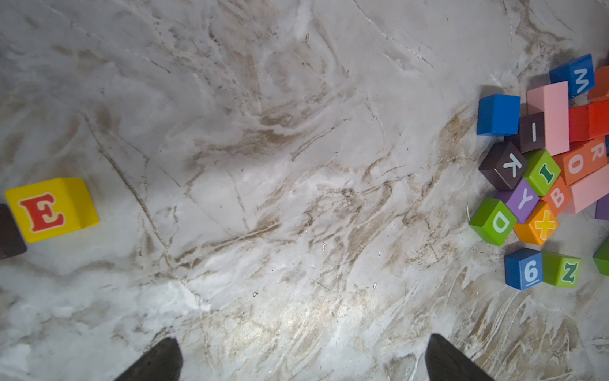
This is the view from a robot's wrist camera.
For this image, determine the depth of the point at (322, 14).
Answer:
19.0 cm or so.
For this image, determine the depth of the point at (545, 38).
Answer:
24.4 cm or so.
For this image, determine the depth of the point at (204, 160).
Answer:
17.3 cm or so.
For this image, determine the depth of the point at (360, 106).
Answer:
20.1 cm or so.
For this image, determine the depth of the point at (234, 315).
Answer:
18.2 cm or so.
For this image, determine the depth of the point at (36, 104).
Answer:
15.0 cm or so.
